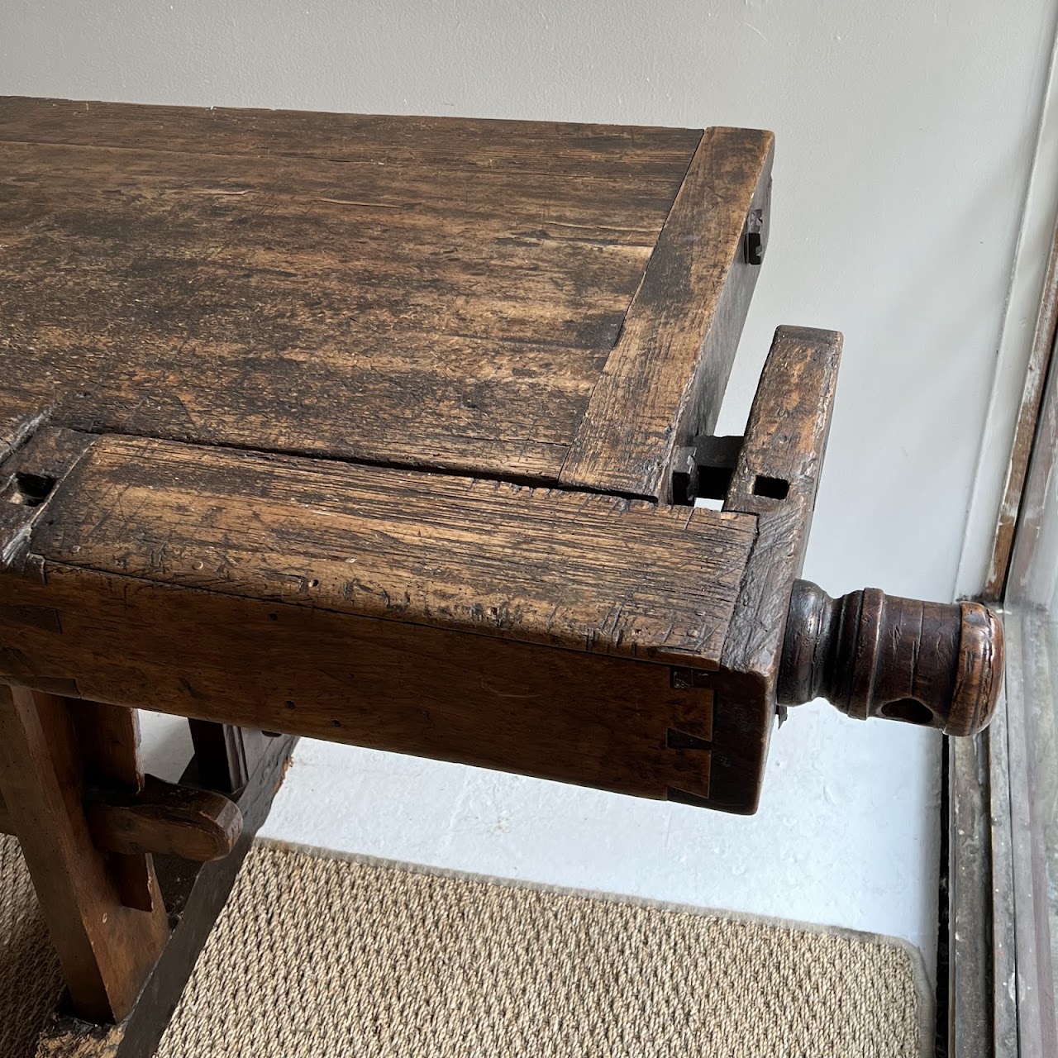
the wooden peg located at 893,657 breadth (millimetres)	75
